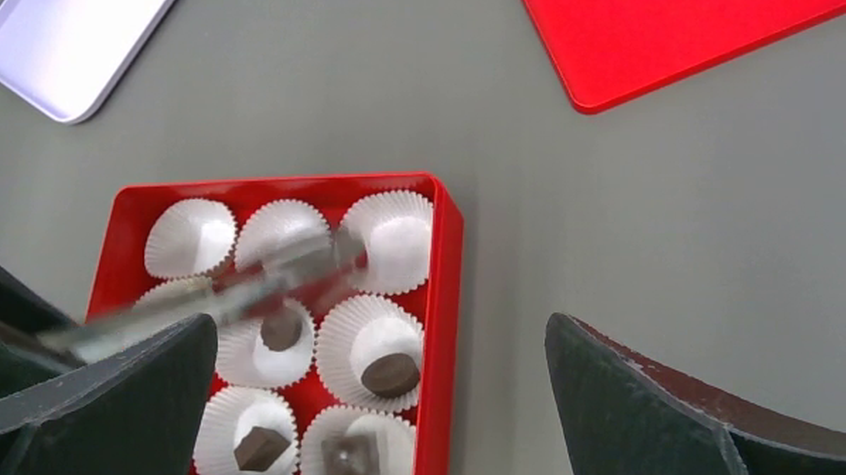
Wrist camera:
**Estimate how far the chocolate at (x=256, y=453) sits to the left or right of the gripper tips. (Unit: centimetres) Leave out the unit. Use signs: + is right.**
-8.3

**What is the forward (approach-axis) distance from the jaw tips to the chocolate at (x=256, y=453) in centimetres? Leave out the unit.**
4.6

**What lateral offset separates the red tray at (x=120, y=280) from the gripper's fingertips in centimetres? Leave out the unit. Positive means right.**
-19.6

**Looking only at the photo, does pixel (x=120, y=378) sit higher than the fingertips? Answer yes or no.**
no

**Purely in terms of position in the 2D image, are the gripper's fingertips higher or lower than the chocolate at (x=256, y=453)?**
higher

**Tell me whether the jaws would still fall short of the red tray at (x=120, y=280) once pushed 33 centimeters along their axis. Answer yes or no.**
no

